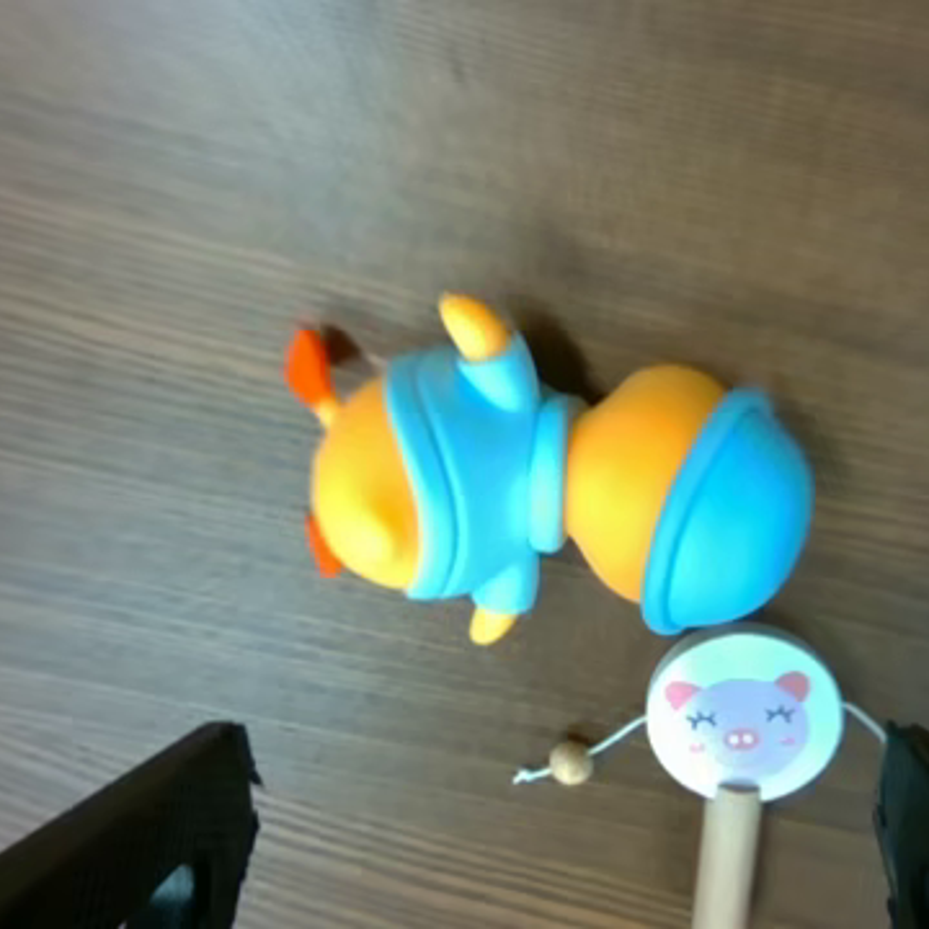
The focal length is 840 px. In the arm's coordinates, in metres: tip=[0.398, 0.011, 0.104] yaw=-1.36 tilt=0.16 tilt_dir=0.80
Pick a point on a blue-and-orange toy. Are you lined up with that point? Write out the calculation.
Blue-and-orange toy: at (473, 468)
Where the gripper would land: (599, 512)
Offset right in the picture ≈ -0.026 m
Offset up in the picture ≈ 0.009 m
Picture right, in the arm's axes = (cos(yaw), sin(yaw)) = (cos(-1.36), sin(-1.36)) = (0.209, -0.978)
Picture up, in the arm's axes = (-sin(yaw), cos(yaw)) = (0.978, 0.209)
Move = offset right × picture right + offset up × picture up = -0.026 × (0.209, -0.978) + 0.009 × (0.978, 0.209) = (0.003, 0.027) m
New position = tip + move = (0.398, 0.011) + (0.003, 0.027) = (0.401, 0.038) m
Distance to move = √(0.003² + 0.027²) = 0.027 m
Lined up (within 0.02 m)? 0.027 ≥ 0.02, so no
